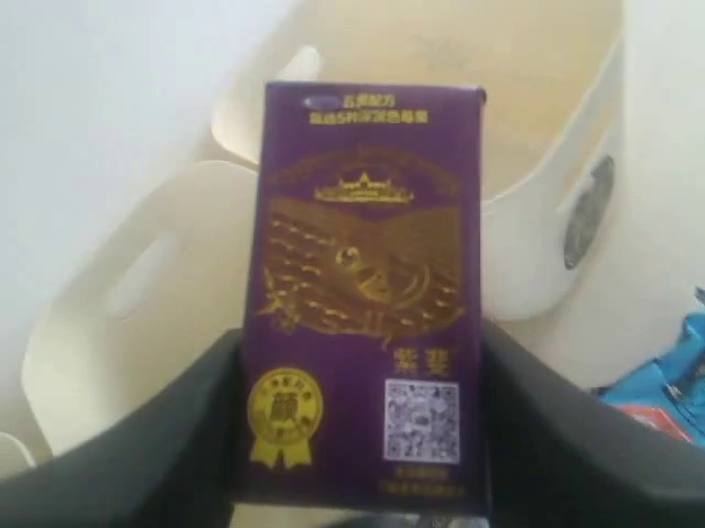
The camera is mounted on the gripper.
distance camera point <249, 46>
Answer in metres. 0.396 m
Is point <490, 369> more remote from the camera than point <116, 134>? No
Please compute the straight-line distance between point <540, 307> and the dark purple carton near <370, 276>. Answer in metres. 0.243 m
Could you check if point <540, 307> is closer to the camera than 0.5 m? Yes
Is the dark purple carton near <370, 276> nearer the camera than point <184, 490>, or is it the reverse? Point <184, 490>
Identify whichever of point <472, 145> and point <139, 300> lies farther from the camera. Point <139, 300>
